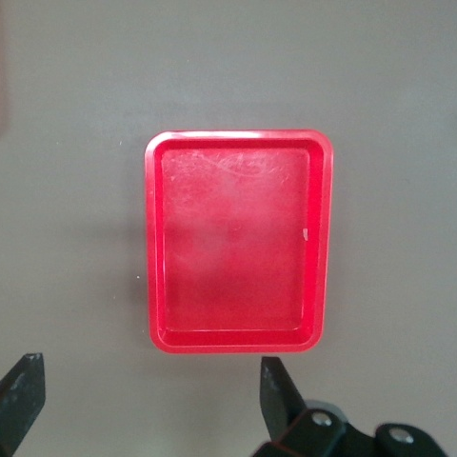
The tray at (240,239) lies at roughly 564 mm from the camera.
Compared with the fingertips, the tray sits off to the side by 106 mm to the right.
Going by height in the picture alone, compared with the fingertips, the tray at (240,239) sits higher.
